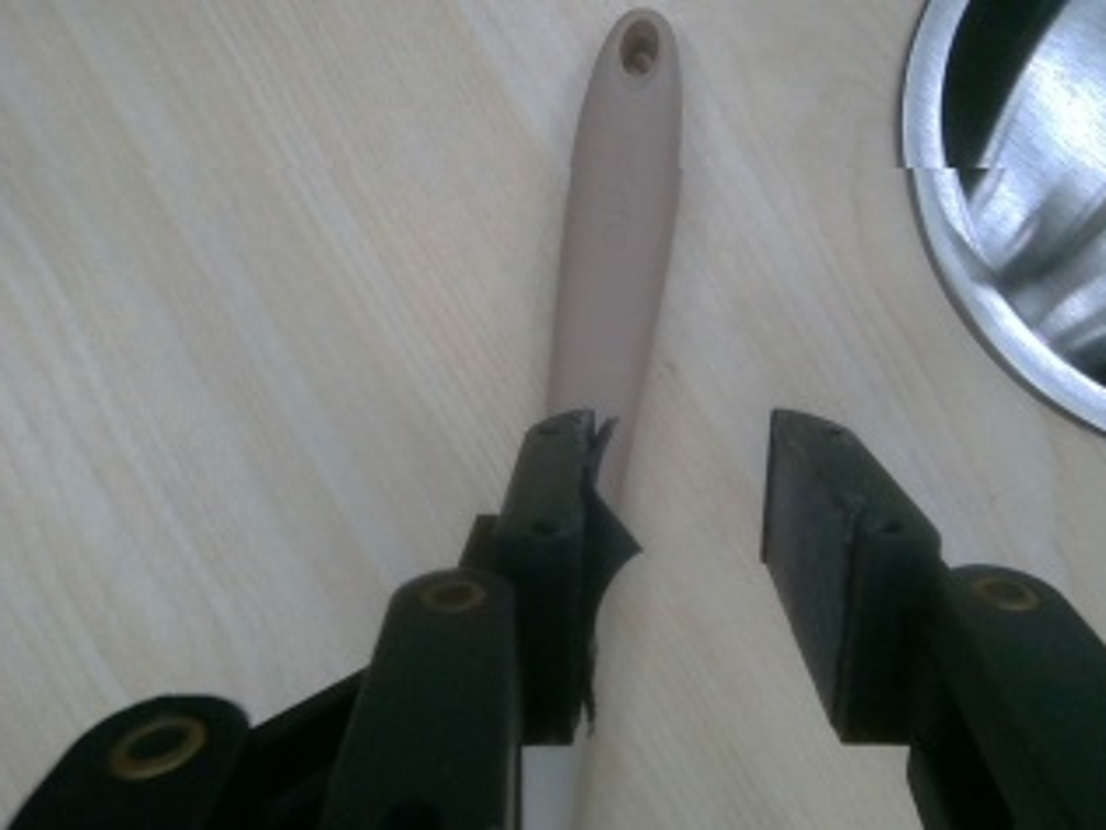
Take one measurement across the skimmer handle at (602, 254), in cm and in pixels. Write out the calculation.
True size ≈ 2.3 cm
Opposite edges: (561, 250), (665, 262)
Size in the image = sqrt((665 - 561)^2 + (262 - 250)^2) = 105 px
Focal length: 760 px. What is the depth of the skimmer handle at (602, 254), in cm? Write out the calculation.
Distance from the camera = focal length * true size / size in the image = 760 * 2.3 / 105 = 16.6 cm
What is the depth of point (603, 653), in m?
0.172
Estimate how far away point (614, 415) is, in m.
0.163
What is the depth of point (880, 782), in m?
0.171
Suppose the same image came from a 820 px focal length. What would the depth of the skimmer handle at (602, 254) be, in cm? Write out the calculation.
Distance from the camera = focal length * true size / size in the image = 820 * 2.3 / 105 = 18.0 cm
